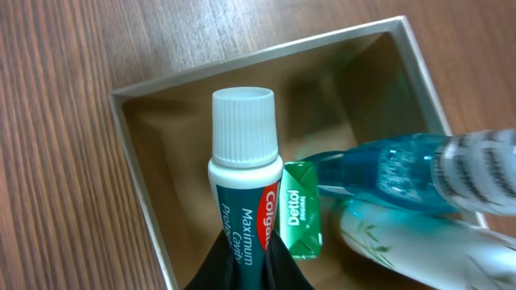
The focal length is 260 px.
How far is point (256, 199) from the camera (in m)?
0.064
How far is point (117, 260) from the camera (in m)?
0.219
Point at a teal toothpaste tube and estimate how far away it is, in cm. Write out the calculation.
Position in the image: (246, 162)
Edge pixels: (212, 188), (277, 188)
Size in pixels = 277 − 212 = 65 px
True size ≈ 1.6 cm
Distance from the camera = focal length × true size / size in pixels = 260 × 1.6 / 65 = 6.4 cm
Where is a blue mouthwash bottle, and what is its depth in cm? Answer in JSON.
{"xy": [422, 172], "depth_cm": 11.5}
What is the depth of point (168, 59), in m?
0.245
